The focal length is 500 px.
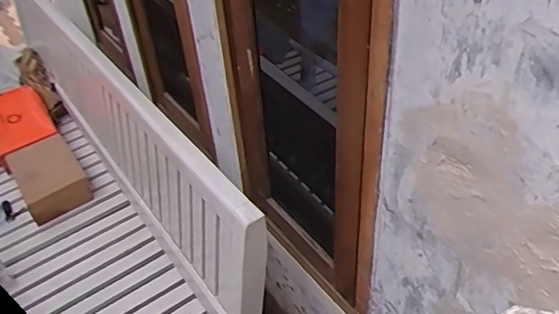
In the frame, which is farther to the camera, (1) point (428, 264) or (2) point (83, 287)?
(2) point (83, 287)

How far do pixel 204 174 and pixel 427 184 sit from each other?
52.6 centimetres

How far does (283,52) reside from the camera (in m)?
2.554

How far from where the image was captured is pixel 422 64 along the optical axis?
604mm

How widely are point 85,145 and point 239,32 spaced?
1.218 meters

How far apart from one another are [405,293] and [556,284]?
13.22 inches

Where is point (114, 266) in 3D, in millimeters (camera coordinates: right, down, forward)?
(-503, 336, 1516)

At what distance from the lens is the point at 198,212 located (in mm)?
1213

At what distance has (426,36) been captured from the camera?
0.582 meters

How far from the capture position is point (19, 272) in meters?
1.535

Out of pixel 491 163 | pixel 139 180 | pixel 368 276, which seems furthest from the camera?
pixel 139 180

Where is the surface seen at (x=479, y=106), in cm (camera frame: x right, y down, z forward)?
(22.6, -5.7, 56.6)

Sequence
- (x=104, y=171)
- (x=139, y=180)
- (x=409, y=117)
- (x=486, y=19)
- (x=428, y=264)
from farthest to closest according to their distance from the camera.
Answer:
1. (x=104, y=171)
2. (x=139, y=180)
3. (x=428, y=264)
4. (x=409, y=117)
5. (x=486, y=19)

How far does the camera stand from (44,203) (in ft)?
5.432

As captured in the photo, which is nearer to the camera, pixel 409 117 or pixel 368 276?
pixel 409 117

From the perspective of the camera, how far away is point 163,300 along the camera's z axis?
4.538 feet

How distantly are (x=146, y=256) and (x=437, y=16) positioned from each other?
123.1 cm

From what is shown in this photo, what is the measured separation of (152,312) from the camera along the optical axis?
4.447 ft

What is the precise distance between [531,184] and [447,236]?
186 millimetres

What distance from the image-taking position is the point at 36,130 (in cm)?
192.7

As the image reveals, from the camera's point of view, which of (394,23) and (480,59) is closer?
(480,59)

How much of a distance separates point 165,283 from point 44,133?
862 millimetres

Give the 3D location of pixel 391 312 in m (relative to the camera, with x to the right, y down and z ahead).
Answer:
(0.215, 0.298, 0.954)
